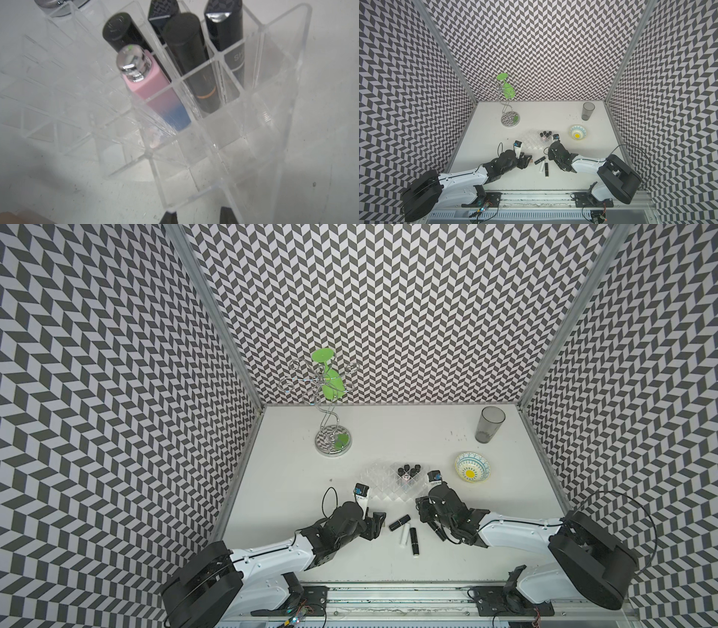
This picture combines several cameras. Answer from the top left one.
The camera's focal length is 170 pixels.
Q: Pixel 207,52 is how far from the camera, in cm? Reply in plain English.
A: From the lens, pixel 207,52 is about 9.4 cm away.
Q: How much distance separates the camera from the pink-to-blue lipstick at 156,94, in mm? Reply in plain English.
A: The distance from the camera to the pink-to-blue lipstick at 156,94 is 97 mm.
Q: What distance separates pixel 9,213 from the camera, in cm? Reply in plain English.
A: Seen from the camera, pixel 9,213 lies at a depth of 17.5 cm.
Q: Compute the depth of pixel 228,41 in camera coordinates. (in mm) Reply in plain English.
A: The z-distance from the camera to pixel 228,41 is 89 mm.
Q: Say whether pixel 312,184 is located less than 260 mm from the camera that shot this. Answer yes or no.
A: Yes.
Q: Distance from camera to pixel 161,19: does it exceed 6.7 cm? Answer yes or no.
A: Yes.
